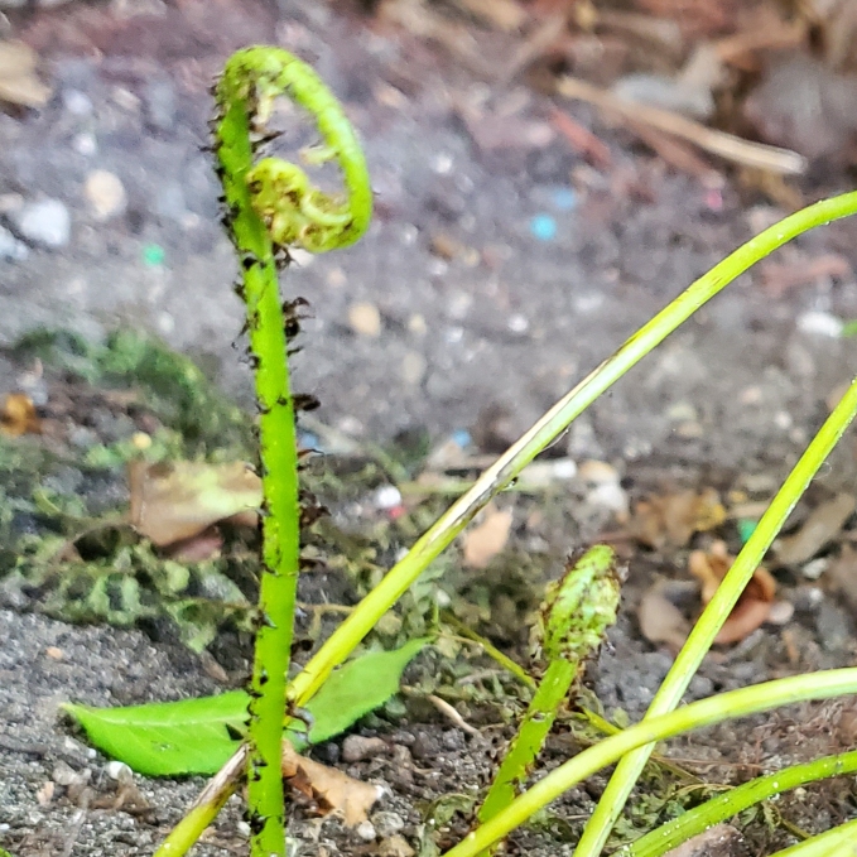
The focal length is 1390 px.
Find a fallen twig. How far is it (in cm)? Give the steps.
Position in the image: (688, 130)
Edges: (557, 82), (804, 171)
Apparent size = √((804 − 557)² + (171 − 82)²) = 263 px
Real size ≈ 5.2 cm
Distance from the camera = focal length × real size ÷ apparent size = 1390 × 5.2 ÷ 263 = 27.5 cm
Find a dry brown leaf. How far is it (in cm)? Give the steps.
Position in the image: (188, 497)
Edges: (131, 506), (260, 486)
Apparent size = √((260 − 131)² + (506 − 486)²) = 131 px
Real size ≈ 1.6 cm
Distance from the camera = focal length × real size ÷ apparent size = 1390 × 1.6 ÷ 131 = 17.0 cm
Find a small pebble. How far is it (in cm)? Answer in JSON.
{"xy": [44, 222], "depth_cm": 22.3}
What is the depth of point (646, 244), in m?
0.257
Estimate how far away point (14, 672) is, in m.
0.150
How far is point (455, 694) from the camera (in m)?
0.160
